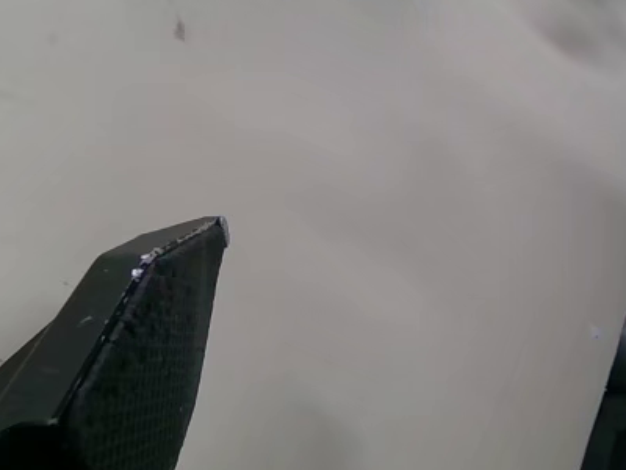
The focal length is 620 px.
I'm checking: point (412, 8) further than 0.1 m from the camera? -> yes
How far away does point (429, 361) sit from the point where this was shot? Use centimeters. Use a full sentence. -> Point (429, 361) has a depth from the camera of 14.4 cm.
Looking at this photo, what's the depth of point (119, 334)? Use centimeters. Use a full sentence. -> From the lens, point (119, 334) is about 6.8 cm away.
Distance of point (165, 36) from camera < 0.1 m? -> no
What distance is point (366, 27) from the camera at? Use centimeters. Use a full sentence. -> The camera sees point (366, 27) at a depth of 18.6 cm.
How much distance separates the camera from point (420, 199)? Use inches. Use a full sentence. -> The distance from the camera to point (420, 199) is 6.5 in.
